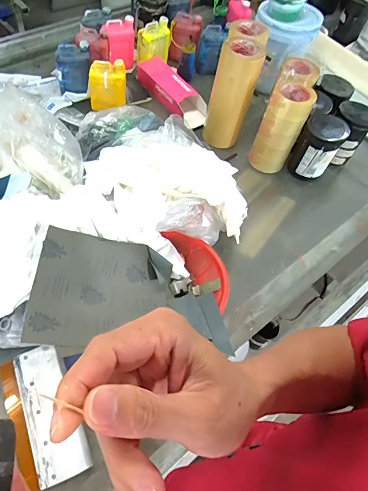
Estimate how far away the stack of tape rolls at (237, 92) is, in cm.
104.6
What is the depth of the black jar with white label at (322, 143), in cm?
104.8
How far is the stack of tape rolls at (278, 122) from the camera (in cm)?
101.6
